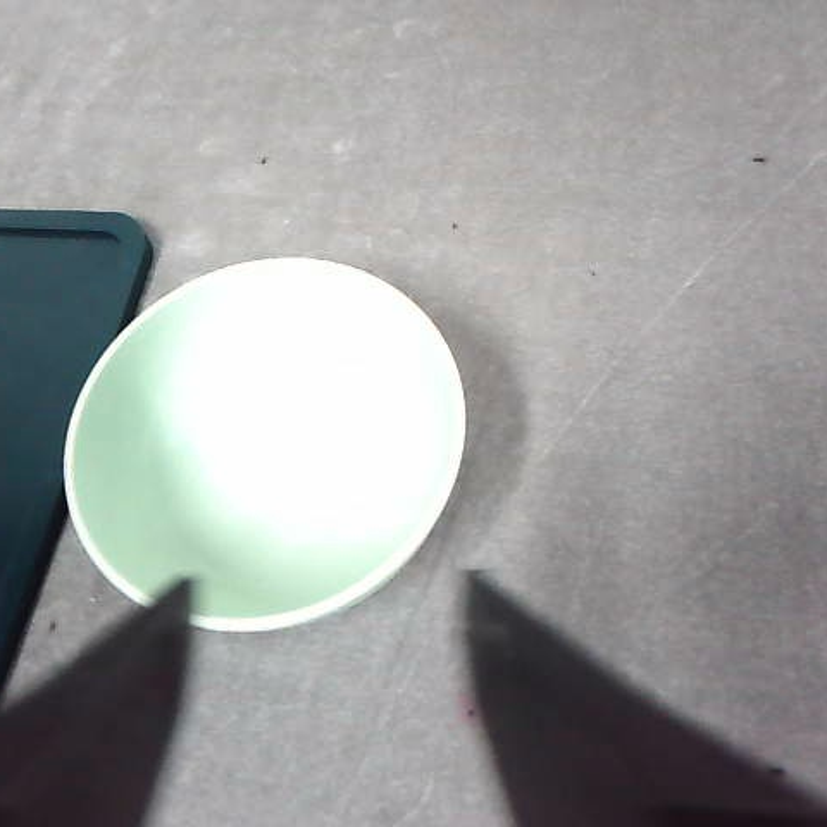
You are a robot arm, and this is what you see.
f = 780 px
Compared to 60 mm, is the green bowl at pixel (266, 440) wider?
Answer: Yep.
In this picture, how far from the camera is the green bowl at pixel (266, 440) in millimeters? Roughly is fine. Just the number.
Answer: 320
